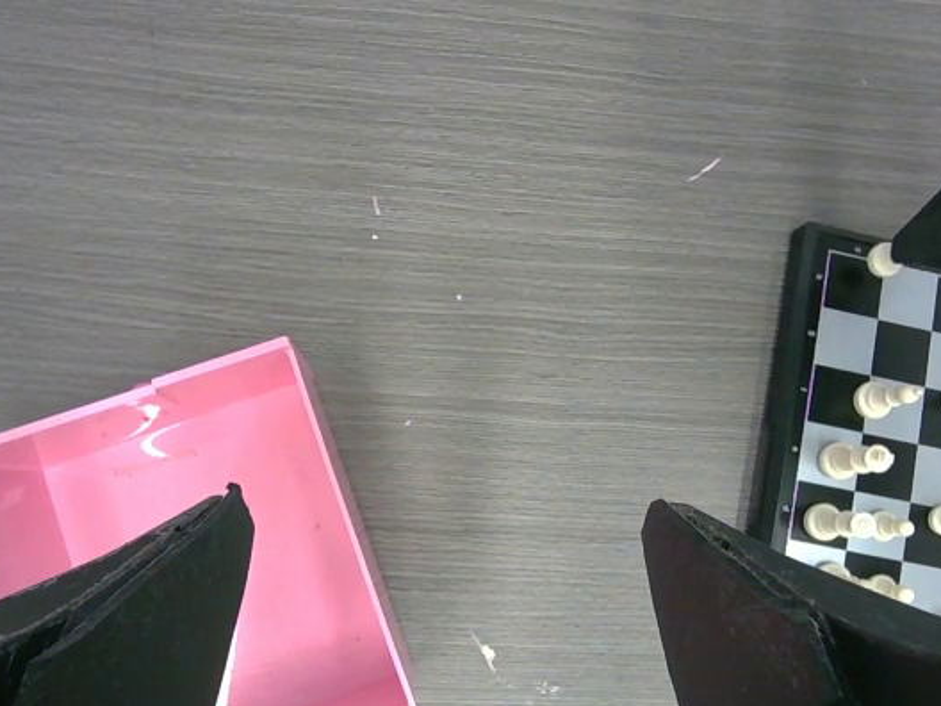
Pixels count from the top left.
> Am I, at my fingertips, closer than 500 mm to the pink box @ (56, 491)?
yes
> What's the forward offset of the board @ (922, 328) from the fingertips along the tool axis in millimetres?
200 mm
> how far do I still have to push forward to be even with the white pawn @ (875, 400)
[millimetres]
163 mm
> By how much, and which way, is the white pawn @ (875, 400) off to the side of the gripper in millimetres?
220 mm right
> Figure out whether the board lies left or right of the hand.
right
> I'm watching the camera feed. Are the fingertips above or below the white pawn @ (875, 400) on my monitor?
below
